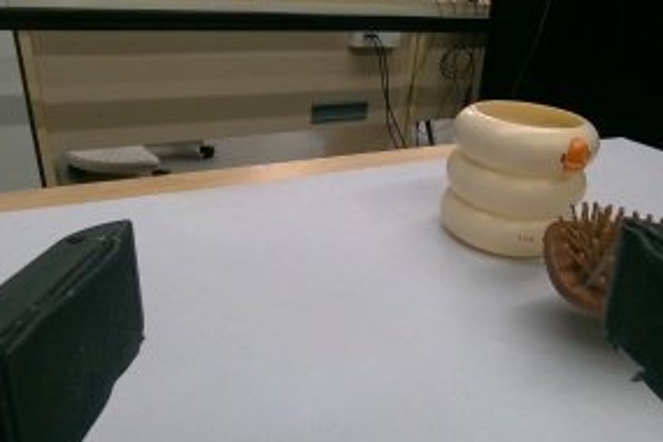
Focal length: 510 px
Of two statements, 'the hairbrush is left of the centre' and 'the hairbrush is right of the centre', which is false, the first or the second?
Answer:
the first
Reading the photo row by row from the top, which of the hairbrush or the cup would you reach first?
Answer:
the cup
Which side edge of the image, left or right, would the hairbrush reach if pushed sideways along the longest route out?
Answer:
left
